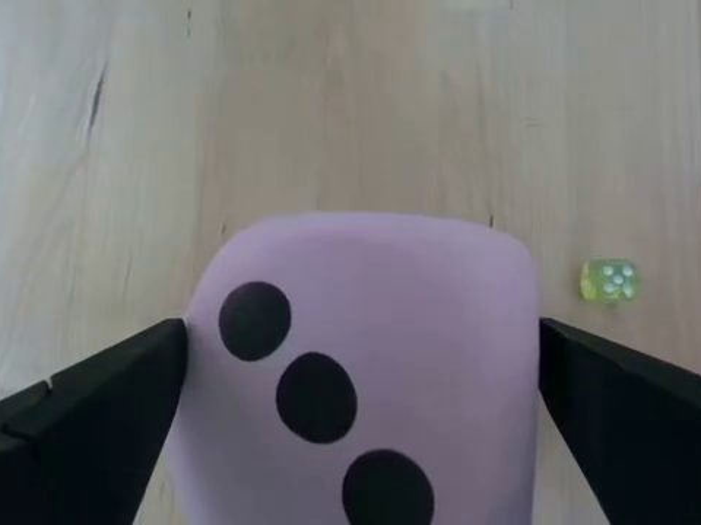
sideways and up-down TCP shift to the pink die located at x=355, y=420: 0.3cm left, then 1.0cm down.
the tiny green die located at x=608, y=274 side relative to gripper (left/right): Right.
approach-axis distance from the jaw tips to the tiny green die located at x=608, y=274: 5.5cm.
